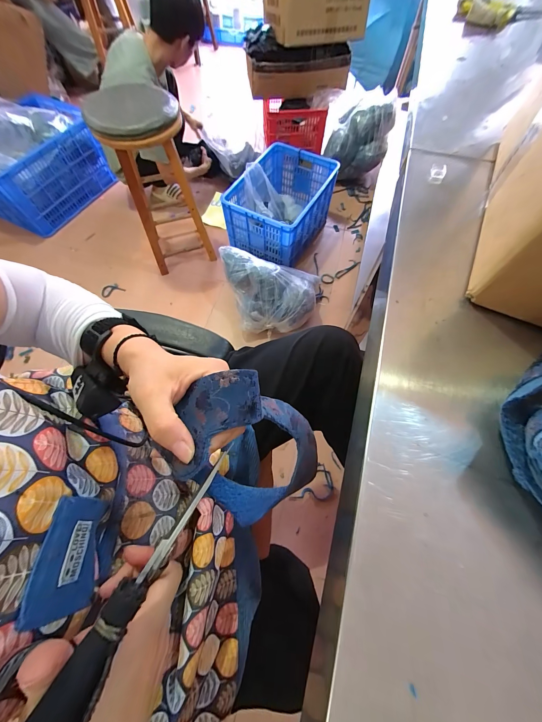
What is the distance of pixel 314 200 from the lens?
3.898 ft

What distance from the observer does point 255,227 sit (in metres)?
1.19

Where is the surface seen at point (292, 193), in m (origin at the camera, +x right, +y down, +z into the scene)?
(0.123, -0.952, 1.522)

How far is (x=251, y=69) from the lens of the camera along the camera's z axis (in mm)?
1461

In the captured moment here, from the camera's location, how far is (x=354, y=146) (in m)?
1.49

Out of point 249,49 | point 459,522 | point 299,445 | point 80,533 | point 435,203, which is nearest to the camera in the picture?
point 459,522

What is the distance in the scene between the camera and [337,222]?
59.73 inches

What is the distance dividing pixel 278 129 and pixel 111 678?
2.11 metres

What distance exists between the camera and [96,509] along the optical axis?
0.23 metres

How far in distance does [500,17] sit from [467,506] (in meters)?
0.98

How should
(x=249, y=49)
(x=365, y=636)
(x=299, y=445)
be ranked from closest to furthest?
(x=365, y=636) < (x=299, y=445) < (x=249, y=49)

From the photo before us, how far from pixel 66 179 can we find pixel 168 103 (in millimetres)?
991

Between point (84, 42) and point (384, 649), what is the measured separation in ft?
9.08

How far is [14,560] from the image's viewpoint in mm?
169

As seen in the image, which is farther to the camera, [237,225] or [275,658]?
[237,225]

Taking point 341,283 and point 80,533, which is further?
point 341,283

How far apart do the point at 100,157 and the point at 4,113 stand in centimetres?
40.1

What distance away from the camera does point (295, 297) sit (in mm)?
1047

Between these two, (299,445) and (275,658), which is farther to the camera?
(275,658)

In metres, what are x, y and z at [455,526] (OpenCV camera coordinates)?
(0.130, 0.117, 0.189)

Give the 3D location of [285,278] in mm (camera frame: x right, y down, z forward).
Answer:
(58, -324, 1050)

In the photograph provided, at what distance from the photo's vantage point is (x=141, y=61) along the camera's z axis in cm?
106.6

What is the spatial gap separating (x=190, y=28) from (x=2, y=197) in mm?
1177
